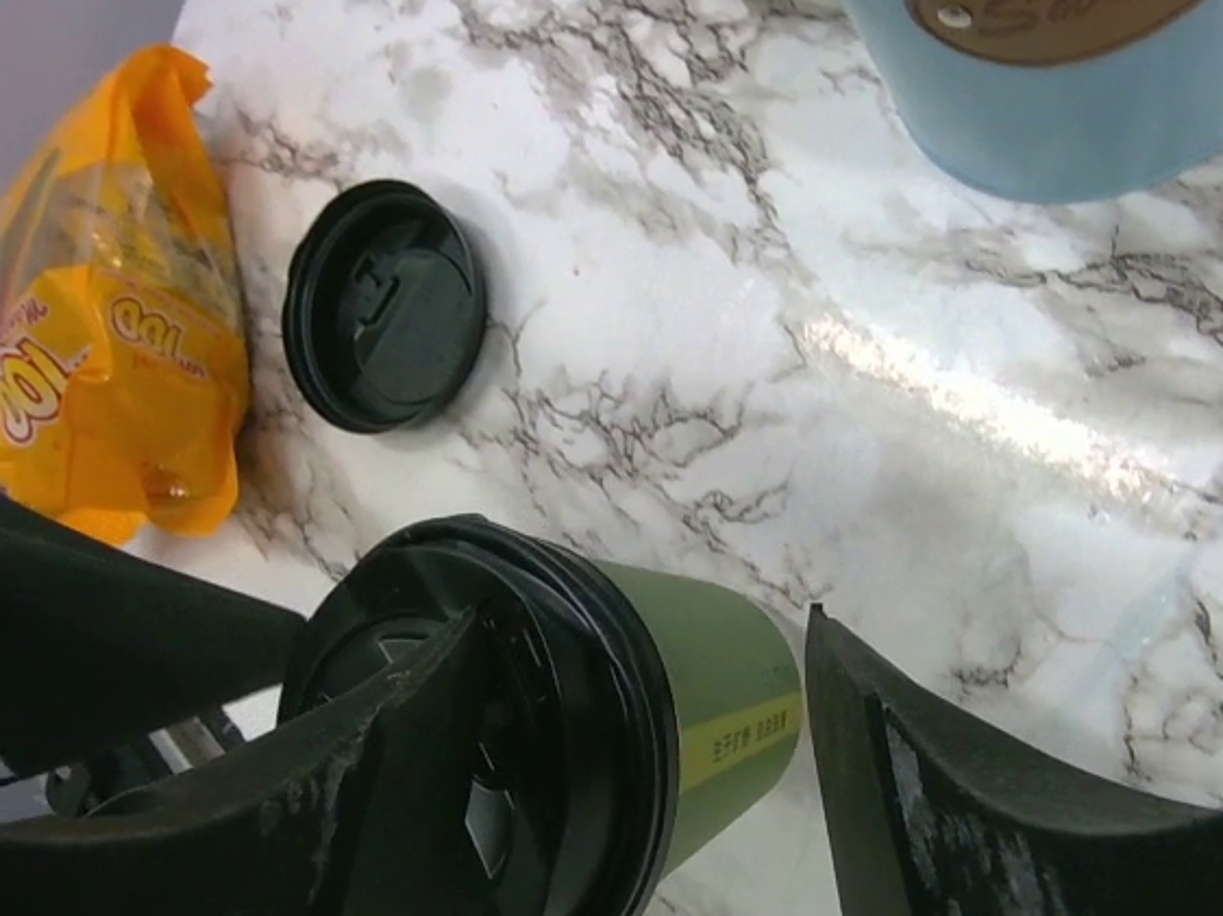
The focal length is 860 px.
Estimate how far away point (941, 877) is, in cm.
7.3
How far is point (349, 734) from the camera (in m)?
0.09
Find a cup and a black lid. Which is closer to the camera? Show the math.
Cup: at (1034, 98), depth ≈ 16.8 cm
Black lid: at (386, 288), depth ≈ 32.2 cm
Depths: 16.8 < 32.2
Closer to the camera: cup
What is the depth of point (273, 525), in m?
0.37
